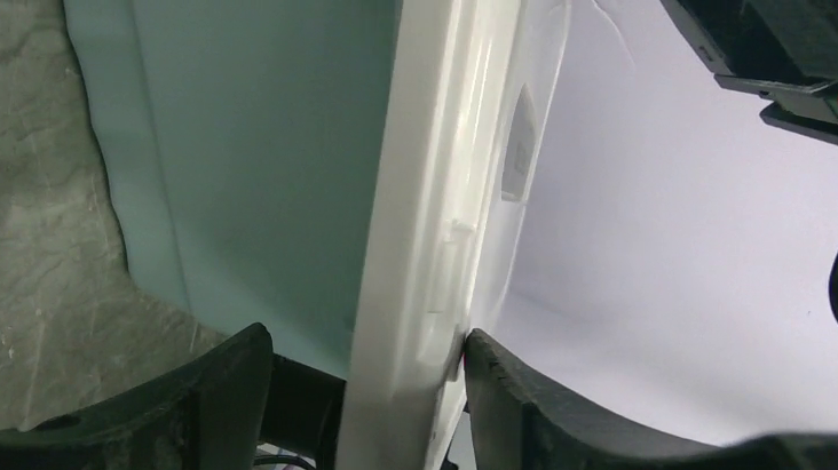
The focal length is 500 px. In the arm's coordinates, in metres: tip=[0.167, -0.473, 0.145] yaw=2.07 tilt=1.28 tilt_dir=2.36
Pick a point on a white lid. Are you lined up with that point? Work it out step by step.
White lid: at (480, 46)
Where the gripper would land, going straight down: (24, 259)
Error right in the image ~ 0.002 m
Error up in the image ~ 0.082 m
Image right, in the arm's axes = (cos(yaw), sin(yaw)) = (cos(2.07), sin(2.07)) = (-0.479, 0.878)
Image up, in the arm's axes = (-sin(yaw), cos(yaw)) = (-0.878, -0.479)
Move = error right * image right + error up * image up = 0.002 * (-0.479, 0.878) + 0.082 * (-0.878, -0.479) = (-0.073, -0.038) m
Goal = tip + move = (0.167, -0.473) + (-0.073, -0.038) = (0.094, -0.511) m
Length of the move = sqrt((-0.073)**2 + (-0.038)**2) = 0.082 m
Lined up (within 0.02 m)? 0.082 >= 0.02, so no
